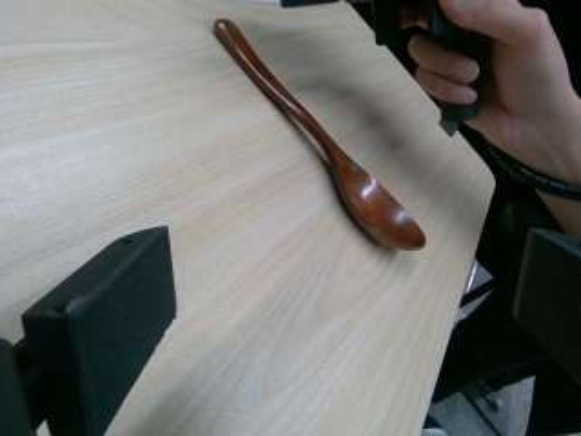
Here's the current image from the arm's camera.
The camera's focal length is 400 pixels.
From the camera, how far is the spot at pixel (x=15, y=273) (millimetres)? Tell me briefly. Answer: The depth is 115 mm.
Now find how far the spot at pixel (x=262, y=280) is from the brown wooden spoon at (x=325, y=149). (in millimetres) Tell me briefly. Answer: That's roughly 100 mm.
Estimate the depth separation of the spot at pixel (x=360, y=206) relative to the spot at pixel (x=262, y=280). (in millimetres) Tell me briefly. Answer: About 53 mm further away.
Along the viewing direction, how far away is the brown wooden spoon at (x=325, y=149) (millimetres)? Tell me briefly. Answer: 233 mm.
Compared with the spot at pixel (x=578, y=253), is the spot at pixel (x=409, y=240) farther from the camera? Answer: yes
Please determine how far apart the spot at pixel (x=15, y=273) and the spot at pixel (x=324, y=106) are. (in millimetres) Tell me briefly. Answer: Somewhere around 215 mm.
